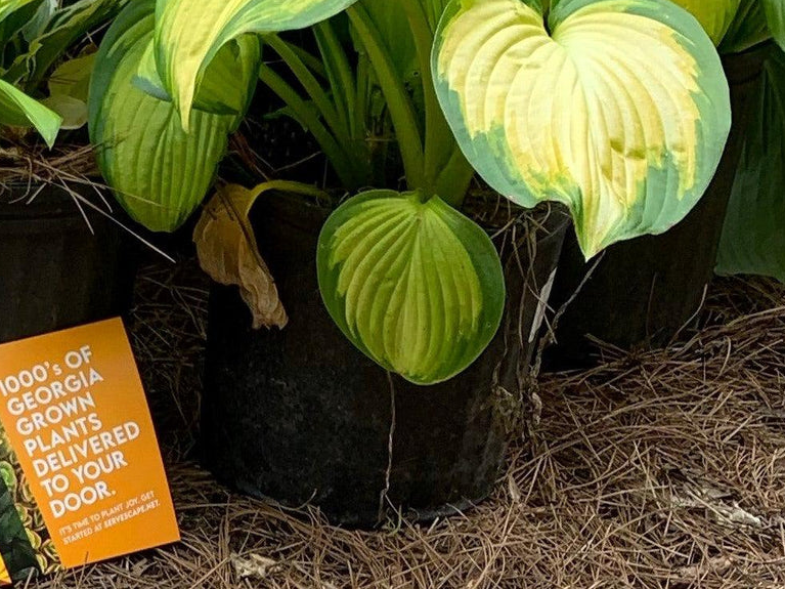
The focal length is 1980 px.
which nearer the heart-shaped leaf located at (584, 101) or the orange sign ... heart-shaped leaf
